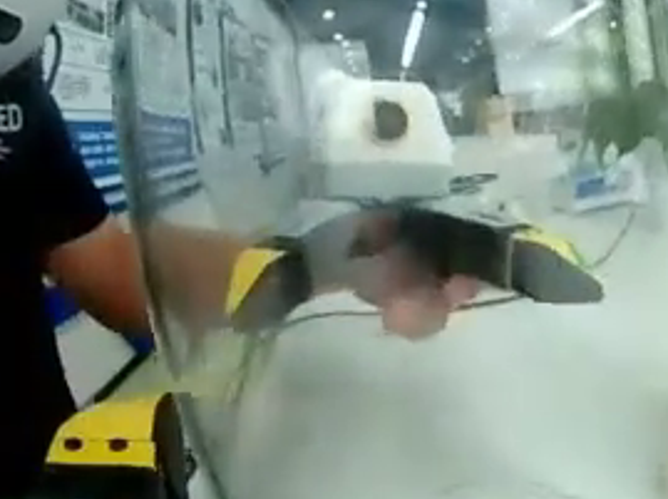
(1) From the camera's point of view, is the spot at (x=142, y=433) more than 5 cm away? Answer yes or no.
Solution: Yes.
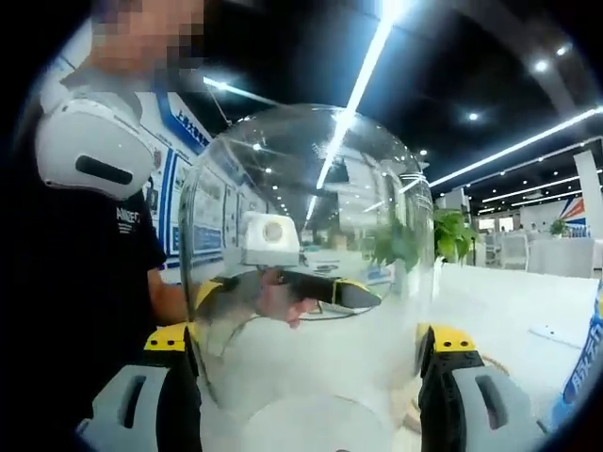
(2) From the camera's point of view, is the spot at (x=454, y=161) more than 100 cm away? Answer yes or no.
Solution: Yes.
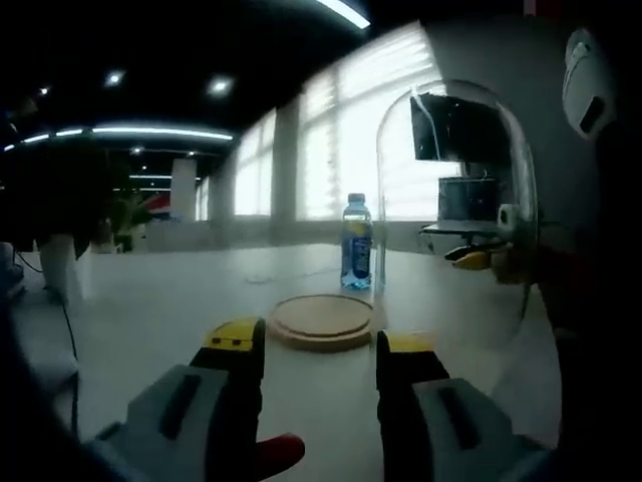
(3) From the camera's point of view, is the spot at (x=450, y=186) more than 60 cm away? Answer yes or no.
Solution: Yes.
